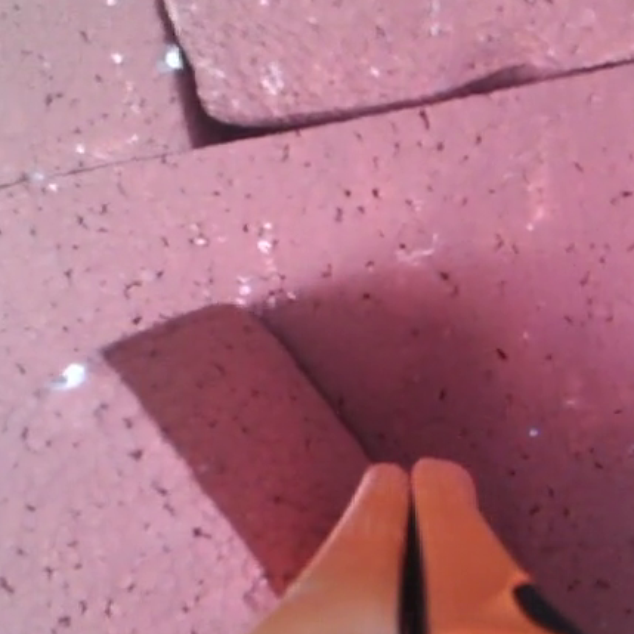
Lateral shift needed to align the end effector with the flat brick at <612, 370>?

About 3.9 centimetres right, I think.

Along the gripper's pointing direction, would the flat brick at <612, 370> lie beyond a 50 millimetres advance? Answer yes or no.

no

